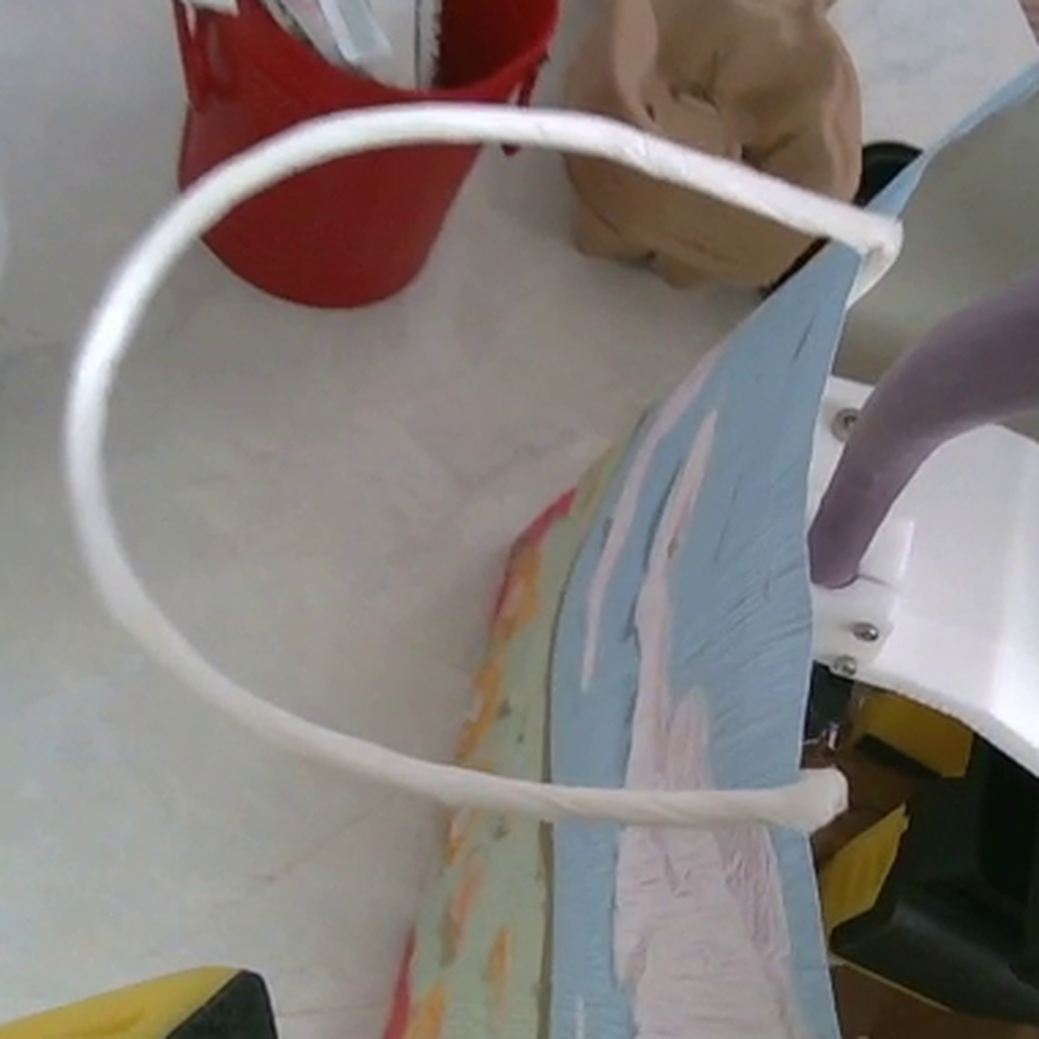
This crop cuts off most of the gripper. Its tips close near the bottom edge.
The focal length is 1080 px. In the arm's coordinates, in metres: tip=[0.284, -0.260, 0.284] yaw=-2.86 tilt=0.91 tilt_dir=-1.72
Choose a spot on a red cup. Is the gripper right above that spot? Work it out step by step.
Red cup: pixel (336, 233)
Where the gripper would land: (225, 1007)
Gap right in the picture ≈ -0.003 m
Gap up in the picture ≈ 0.235 m
Picture right, in the arm's axes = (cos(yaw), sin(yaw)) = (cos(-2.86), sin(-2.86)) = (-0.961, -0.278)
Picture up, in the arm's axes = (-sin(yaw), cos(yaw)) = (0.278, -0.961)
Move = gap right × picture right + gap up × picture up = -0.003 × (-0.961, -0.278) + 0.235 × (0.278, -0.961) = (0.068, -0.225) m
Target = tip + move = (0.284, -0.260) + (0.068, -0.225) = (0.352, -0.485) m
Distance to move = √(0.068² + (-0.225)²) = 0.235 m
Lined up (within 0.02 m)? 0.235 ≥ 0.02, so no
